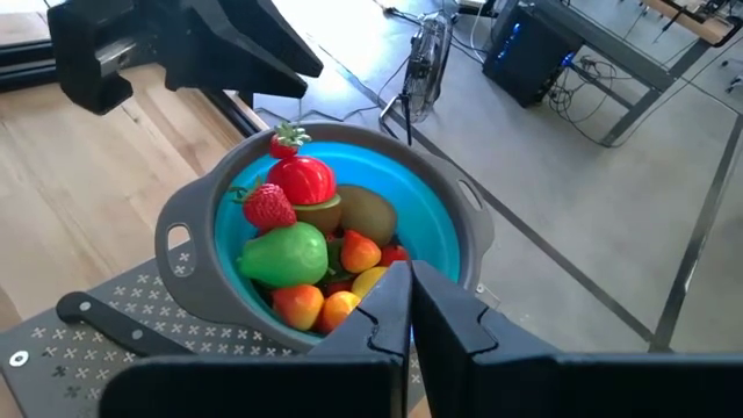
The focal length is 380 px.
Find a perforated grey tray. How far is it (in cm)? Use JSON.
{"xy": [63, 361], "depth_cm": 23.4}
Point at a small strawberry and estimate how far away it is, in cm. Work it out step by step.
Pixel: (290, 137)
Opposite edges: (269, 154), (300, 128)
Apparent span = sqrt((300 - 269)**2 + (154 - 128)**2) = 40 px
True span ~ 3.2 cm
Distance from the camera = focal length * true span / apparent span = 380 * 3.2 / 40 = 30.4 cm
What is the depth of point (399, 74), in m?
2.476
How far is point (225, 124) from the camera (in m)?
0.582
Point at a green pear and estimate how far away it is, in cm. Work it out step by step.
Pixel: (282, 260)
Opposite edges: (237, 260), (327, 250)
Apparent span = sqrt((327 - 237)**2 + (260 - 250)**2) = 91 px
True span ~ 6.2 cm
Distance from the camera = focal length * true span / apparent span = 380 * 6.2 / 91 = 25.9 cm
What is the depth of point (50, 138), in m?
0.477
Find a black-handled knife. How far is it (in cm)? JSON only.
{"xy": [81, 308], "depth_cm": 24.4}
